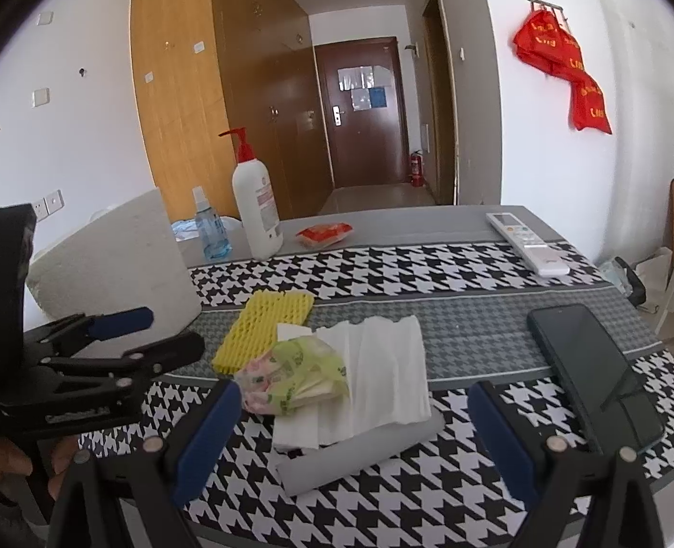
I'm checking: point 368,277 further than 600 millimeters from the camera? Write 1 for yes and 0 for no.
0
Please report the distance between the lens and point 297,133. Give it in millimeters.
The camera is 2390 millimeters from point 297,133.
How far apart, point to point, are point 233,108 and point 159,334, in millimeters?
Close to 1463 millimeters.
